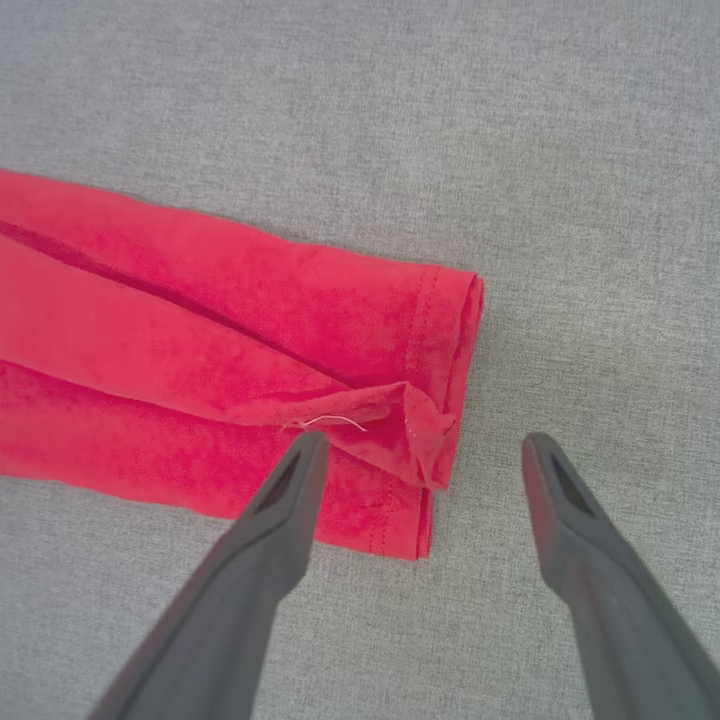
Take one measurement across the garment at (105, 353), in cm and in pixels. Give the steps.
Actual size: about 11.3 cm
Endpoints: (82, 485), (134, 201)
Apparent size = sqrt((134 - 82)^2 + (485 - 201)^2) = 289 px
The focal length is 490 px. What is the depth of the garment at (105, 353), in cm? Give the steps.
Depth = focal length * actual size / apparent size = 490 * 11.3 / 289 = 19.2 cm
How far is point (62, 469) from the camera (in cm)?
19.1
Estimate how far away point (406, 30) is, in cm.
20.8
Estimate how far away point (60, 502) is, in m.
0.20
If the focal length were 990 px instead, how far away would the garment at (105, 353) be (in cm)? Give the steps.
Depth = focal length * actual size / apparent size = 990 * 11.3 / 289 = 38.7 cm
